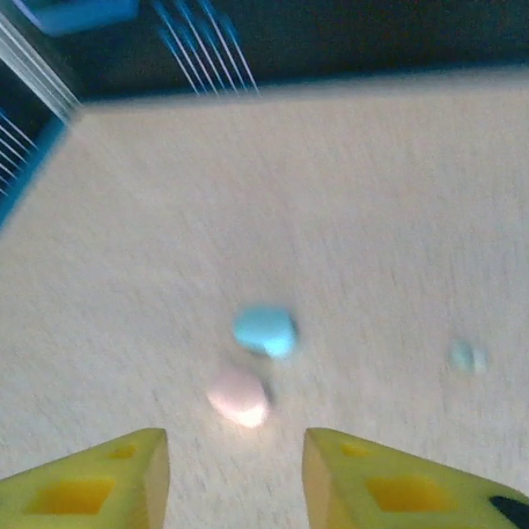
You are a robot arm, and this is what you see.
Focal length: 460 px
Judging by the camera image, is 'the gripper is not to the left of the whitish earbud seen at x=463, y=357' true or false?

False.

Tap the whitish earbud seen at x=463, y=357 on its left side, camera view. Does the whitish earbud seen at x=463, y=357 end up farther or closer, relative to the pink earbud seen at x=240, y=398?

Farther.

